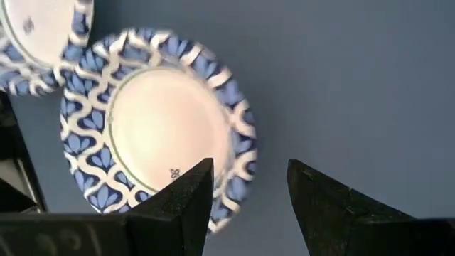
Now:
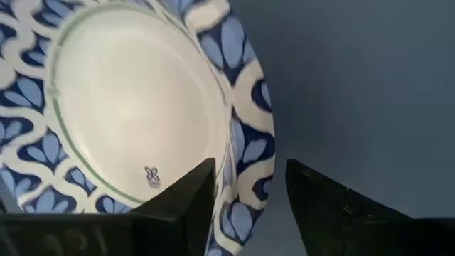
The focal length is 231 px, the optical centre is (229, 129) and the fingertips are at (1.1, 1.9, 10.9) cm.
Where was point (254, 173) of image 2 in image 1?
[245, 159]
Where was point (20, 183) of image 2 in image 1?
[87, 180]
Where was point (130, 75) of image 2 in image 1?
[164, 109]
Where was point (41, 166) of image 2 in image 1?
[99, 169]
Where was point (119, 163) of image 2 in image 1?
[152, 168]
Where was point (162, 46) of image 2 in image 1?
[186, 92]
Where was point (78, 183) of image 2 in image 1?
[122, 182]
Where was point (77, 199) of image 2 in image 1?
[123, 193]
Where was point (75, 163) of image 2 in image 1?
[120, 168]
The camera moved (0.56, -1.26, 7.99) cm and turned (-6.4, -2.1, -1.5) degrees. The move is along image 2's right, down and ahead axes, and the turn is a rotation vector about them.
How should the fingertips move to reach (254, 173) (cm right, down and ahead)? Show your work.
In image 1: (245, 159)
Lens distortion: small
Without the rotation = (245, 159) rotated by (6.4, 2.1, 1.5) degrees = (253, 134)
Shift in y = 134 - 173 = -39 px
Pixels from centre = 134 - 129 = 5 px
Depth = (focal length × move down - pixels from centre × move ahead) / shift = (231 × (-1.26) - 5 × 7.99) / (-39) = (-291.06 - 39.95) / (-39) = -331.01 / (-39) = 8.5 cm
Right of the camera = (x - centre x) × depth / focal length = (254 - 229) × 8.5 / 231 = 0.9 cm
Down from the camera = (y - centre y) × depth / focal length = (173 - 129) × 8.5 / 231 = 1.6 cm
Offset = (right, down, depth) - fingertips = (0.9, 1.6, 8.5) - (1.1, 1.9, 10.9) = (-0.2, -0.3, -2.4) cm
Is that point where the fingertips would close? maybe
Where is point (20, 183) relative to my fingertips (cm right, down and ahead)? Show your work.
In image 1: (87, 180)
Lens distortion: small
Without the rotation = (87, 180) rotated by (6.4, 2.1, 1.5) degrees = (100, 149)
Shift in x = 100 - 20 = 80 px
Pixels from centre = 100 - 229 = -129 px
Depth = (focal length × move right - pixels from centre × move ahead) / shift = (231 × 0.56 - (-129) × 7.99) / 80 = (129.36 - (-1030.71)) / 80 = 1160.07 / 80 = 14.5 cm
Right of the camera ≈ -13.3 cm
Down from the camera ≈ 3.5 cm
Offset = (right, down, depth) - fingertips = (-13.3, 3.5, 14.5) - (1.1, 1.9, 10.9) = (-14.4, 1.6, 3.6) cm
Is that point where the fingertips would close? no
